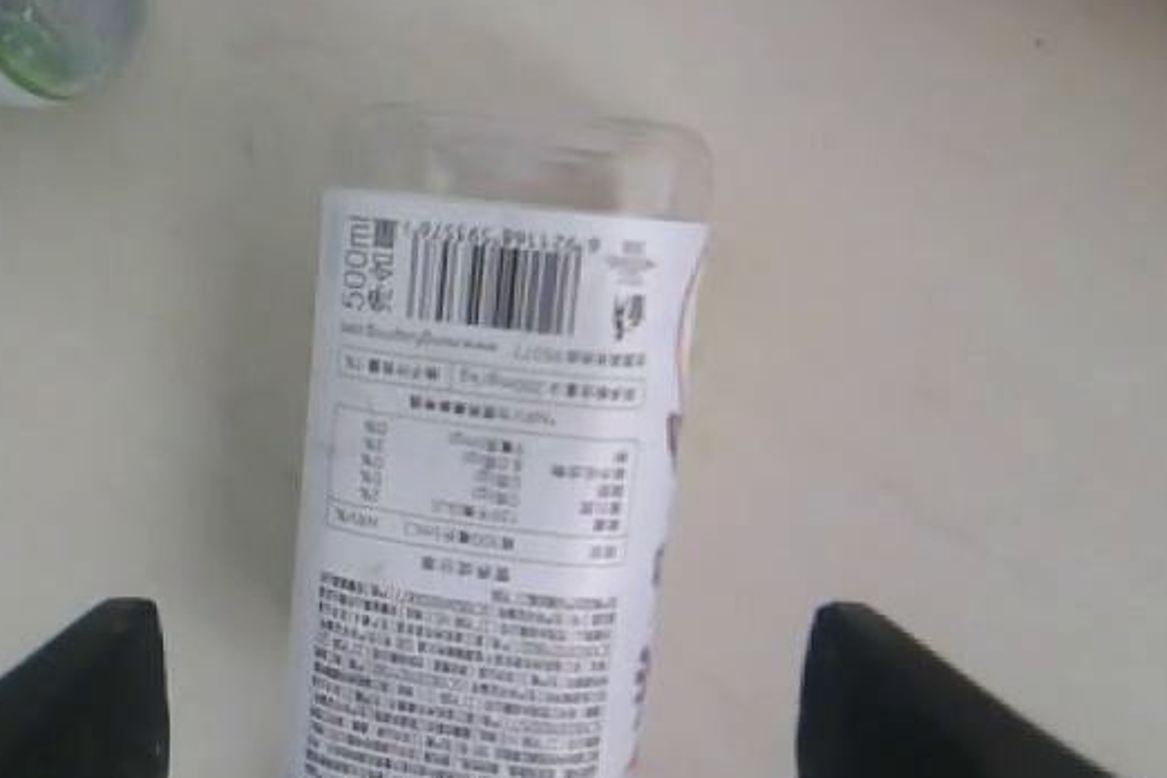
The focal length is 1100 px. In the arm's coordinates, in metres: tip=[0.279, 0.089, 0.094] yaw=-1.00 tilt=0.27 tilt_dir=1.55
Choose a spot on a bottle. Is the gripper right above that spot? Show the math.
Bottle: pixel (513, 267)
Where the gripper would land: (552, 547)
Offset right in the image ≈ -0.007 m
Offset up in the image ≈ 0.041 m
Image right, in the arm's axes = (cos(yaw), sin(yaw)) = (cos(-1.00), sin(-1.00)) = (0.540, -0.841)
Image up, in the arm's axes = (-sin(yaw), cos(yaw)) = (0.841, 0.540)
Move = offset right × image right + offset up × image up = -0.007 × (0.540, -0.841) + 0.041 × (0.841, 0.540) = (0.031, 0.028) m
Goal = tip + move = (0.279, 0.089) + (0.031, 0.028) = (0.310, 0.117) m
Distance to move = √(0.031² + 0.028²) = 0.042 m
Lined up (within 0.02 m)? 0.042 ≥ 0.02, so no
